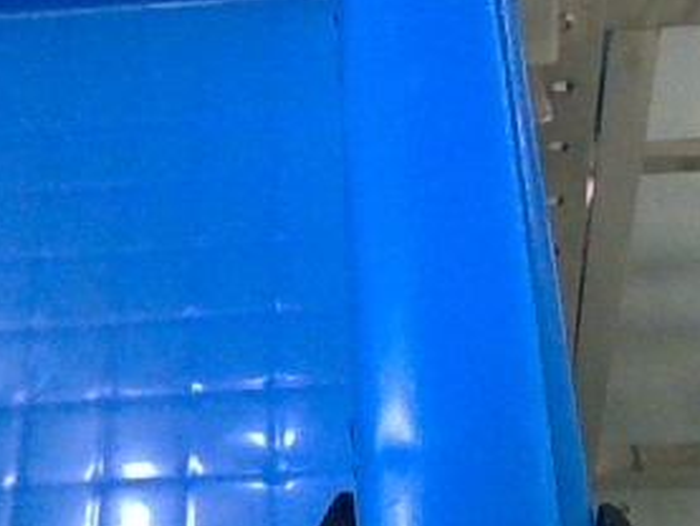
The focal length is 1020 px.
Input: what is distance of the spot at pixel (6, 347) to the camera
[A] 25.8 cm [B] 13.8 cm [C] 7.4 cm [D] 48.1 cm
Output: A
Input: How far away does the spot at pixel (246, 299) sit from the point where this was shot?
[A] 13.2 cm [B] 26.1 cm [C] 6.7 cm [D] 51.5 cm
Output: B
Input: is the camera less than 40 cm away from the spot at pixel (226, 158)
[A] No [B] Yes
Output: B
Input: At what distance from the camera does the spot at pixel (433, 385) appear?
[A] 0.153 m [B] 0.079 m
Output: B
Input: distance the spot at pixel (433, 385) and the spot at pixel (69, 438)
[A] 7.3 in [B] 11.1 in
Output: A
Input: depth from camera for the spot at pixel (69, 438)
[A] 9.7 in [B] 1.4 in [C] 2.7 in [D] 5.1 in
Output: A
